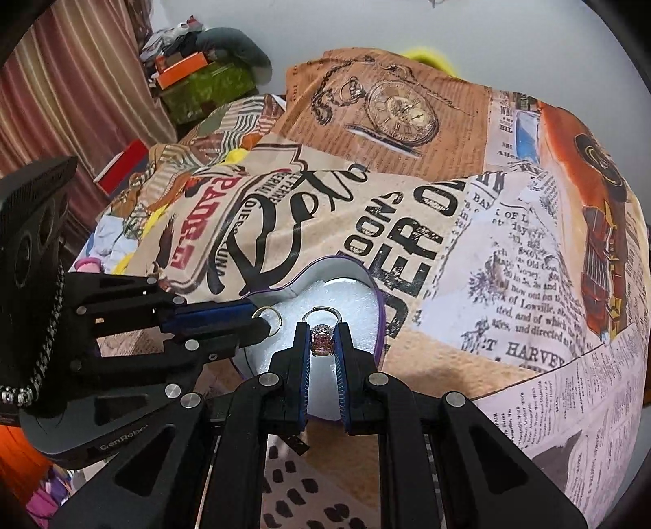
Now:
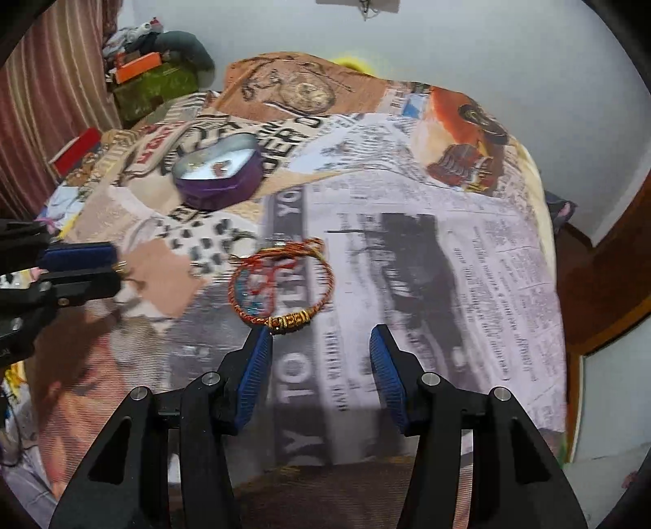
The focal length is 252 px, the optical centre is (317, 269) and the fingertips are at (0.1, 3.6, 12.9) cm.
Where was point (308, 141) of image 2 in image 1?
[444, 253]
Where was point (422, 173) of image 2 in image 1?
[582, 322]
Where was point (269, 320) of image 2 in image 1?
out of view
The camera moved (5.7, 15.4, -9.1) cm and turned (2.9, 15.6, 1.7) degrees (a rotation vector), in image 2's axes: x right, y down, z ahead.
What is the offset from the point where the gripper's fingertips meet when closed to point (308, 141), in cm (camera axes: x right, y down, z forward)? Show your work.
Same point in image 1: (444, 253)
Lens distortion: too large to triangulate
Depth ≈ 28.5 cm
Right of the camera ≈ -1.1 cm
Down from the camera ≈ -15.9 cm
From the fingertips = (right, down, depth) - fingertips = (-1.1, -15.9, 28.5) - (0.1, 3.6, 12.9) = (-1.2, -19.5, 15.6) cm
Is that point where the fingertips would close? no
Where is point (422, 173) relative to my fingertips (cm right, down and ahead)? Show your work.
Same point in image 1: (582, 322)
Lens distortion: too large to triangulate
Depth ≈ 24.6 cm
Right of the camera ≈ 11.6 cm
Down from the camera ≈ -10.6 cm
From the fingertips = (right, down, depth) - fingertips = (11.6, -10.6, 24.6) - (0.1, 3.6, 12.9) = (11.5, -14.2, 11.7) cm
Is that point where the fingertips would close? no
